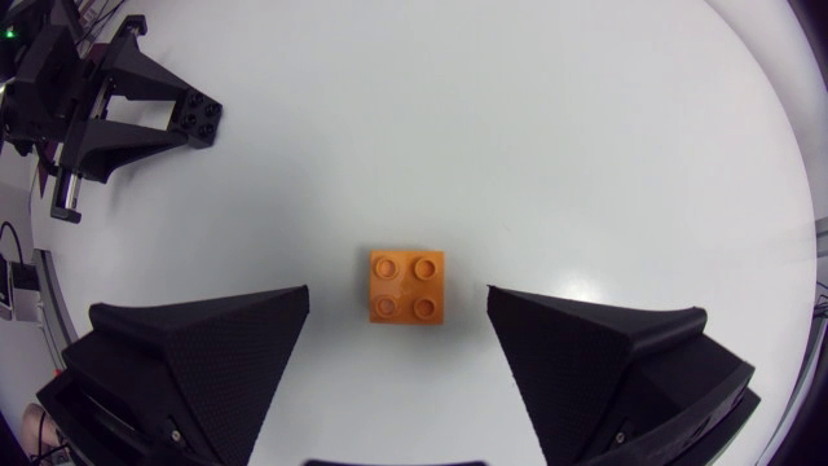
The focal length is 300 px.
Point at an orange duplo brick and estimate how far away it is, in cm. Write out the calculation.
Position in the image: (406, 271)
Edge pixels: (370, 288), (443, 288)
Span in the image = 443 - 370 = 73 px
True span ~ 3.0 cm
Depth = focal length * true span / span in the image = 300 * 3.0 / 73 = 12.3 cm
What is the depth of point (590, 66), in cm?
15.2
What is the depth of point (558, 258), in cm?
13.4
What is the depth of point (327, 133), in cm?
15.9
